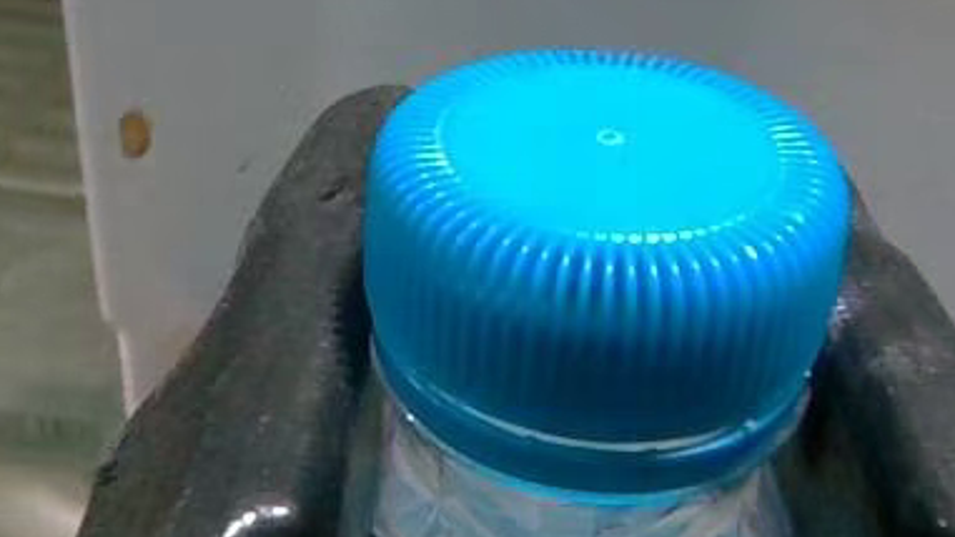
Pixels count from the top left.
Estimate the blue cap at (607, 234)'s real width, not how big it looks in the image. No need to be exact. 30 millimeters
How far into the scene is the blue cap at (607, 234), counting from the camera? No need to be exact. 59 millimeters
